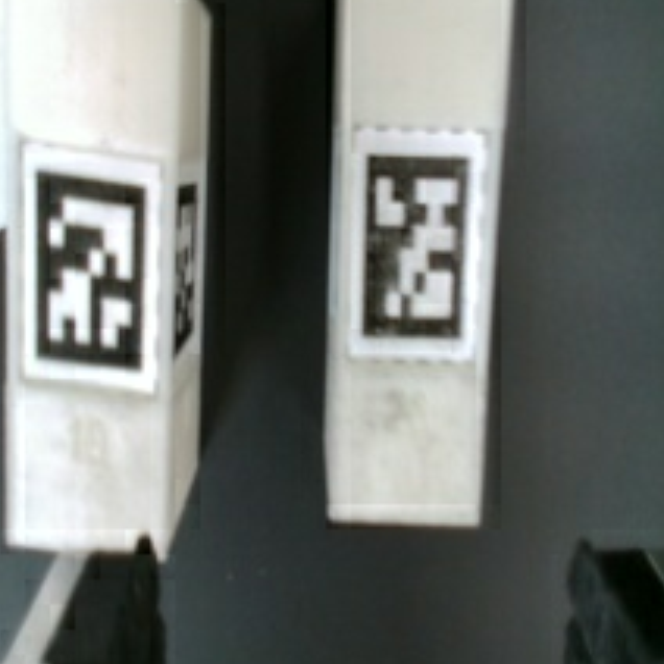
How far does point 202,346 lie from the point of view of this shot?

In this image, the depth of point 202,346 is roughly 124 mm.

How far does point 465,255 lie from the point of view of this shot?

In this image, the depth of point 465,255 is roughly 93 mm.

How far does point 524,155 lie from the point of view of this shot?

In this image, the depth of point 524,155 is roughly 124 mm.

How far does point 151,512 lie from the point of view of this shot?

In this image, the depth of point 151,512 is roughly 96 mm.

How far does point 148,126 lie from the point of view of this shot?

In this image, the depth of point 148,126 is roughly 86 mm.

